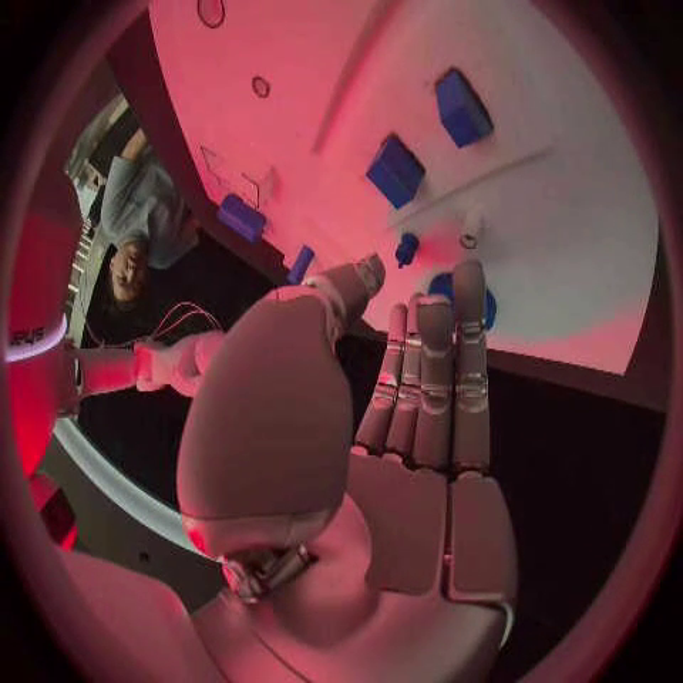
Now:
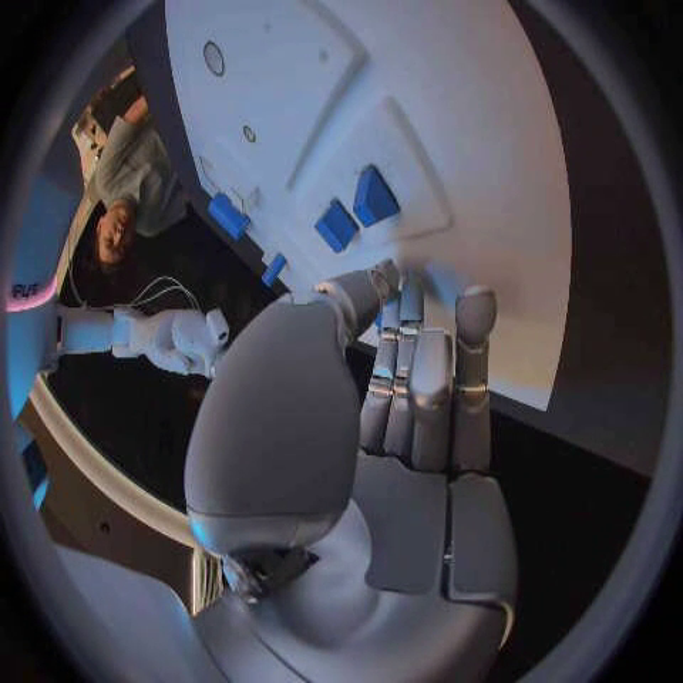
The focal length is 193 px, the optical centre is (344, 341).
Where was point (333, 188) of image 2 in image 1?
[388, 120]
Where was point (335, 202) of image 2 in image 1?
[391, 139]
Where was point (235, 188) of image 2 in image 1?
[246, 173]
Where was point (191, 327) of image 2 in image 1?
[215, 350]
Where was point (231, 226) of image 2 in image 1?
[245, 229]
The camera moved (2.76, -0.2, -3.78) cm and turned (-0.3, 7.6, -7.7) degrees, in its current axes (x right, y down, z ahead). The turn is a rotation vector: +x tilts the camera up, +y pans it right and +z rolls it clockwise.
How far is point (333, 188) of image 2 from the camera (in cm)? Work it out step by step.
Same point in image 1: (388, 120)
Lens distortion: too large to triangulate
Depth ≈ 10.7 cm
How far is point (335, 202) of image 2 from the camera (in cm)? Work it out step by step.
Same point in image 1: (391, 139)
Lens distortion: too large to triangulate
Depth ≈ 10.8 cm
